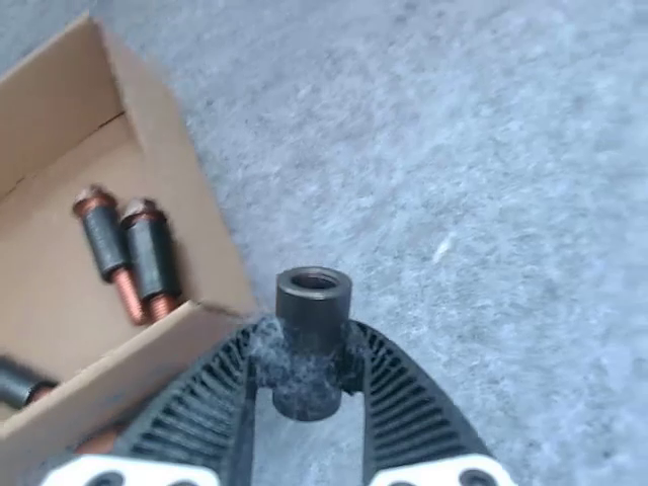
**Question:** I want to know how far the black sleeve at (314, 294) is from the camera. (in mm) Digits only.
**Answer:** 101

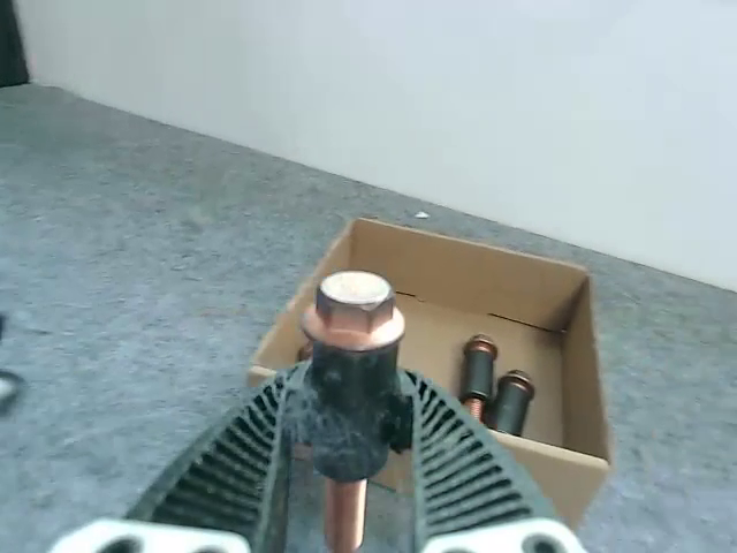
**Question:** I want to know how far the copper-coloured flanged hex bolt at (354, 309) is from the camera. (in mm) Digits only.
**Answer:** 94

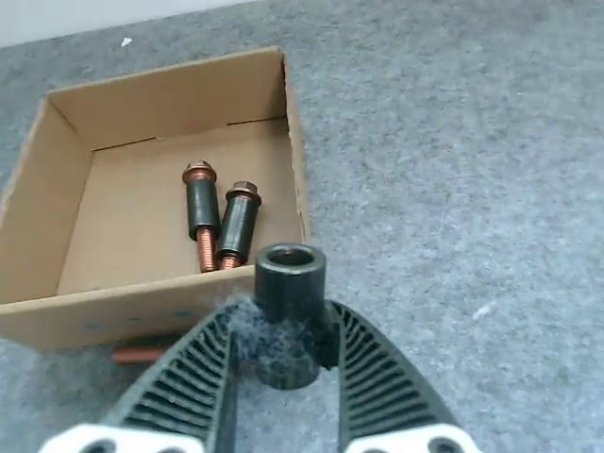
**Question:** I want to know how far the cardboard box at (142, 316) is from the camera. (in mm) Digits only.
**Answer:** 198

